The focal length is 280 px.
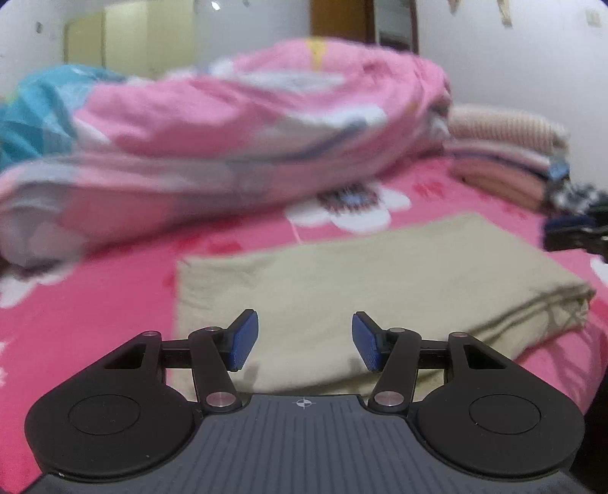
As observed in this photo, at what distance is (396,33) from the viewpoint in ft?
7.72

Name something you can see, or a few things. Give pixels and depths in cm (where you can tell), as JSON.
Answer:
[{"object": "beige garment", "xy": [380, 274]}, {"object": "big pink quilt", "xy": [247, 125], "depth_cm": 38.1}, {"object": "pink flowered bedsheet", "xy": [95, 323], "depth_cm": 24.6}]

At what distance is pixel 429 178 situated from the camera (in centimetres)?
66.7

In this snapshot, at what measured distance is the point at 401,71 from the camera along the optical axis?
666 mm

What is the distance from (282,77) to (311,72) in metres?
0.09

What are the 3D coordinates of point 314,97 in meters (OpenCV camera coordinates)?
(0.019, -0.311, 0.528)

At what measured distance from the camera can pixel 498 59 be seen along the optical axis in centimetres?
113.5

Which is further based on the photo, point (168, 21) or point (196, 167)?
point (168, 21)

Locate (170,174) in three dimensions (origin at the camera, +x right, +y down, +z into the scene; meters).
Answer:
(-0.196, -0.109, 0.373)

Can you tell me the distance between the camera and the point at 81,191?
1.058 ft

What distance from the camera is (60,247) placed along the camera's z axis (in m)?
0.34

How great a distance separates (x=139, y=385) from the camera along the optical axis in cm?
6.0

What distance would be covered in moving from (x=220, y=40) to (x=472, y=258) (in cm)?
263.2

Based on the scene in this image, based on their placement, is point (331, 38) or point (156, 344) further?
point (331, 38)

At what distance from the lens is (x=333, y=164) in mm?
509

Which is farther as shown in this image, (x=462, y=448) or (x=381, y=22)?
(x=381, y=22)

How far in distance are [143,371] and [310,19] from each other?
9.058 feet

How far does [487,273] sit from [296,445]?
28.8 cm
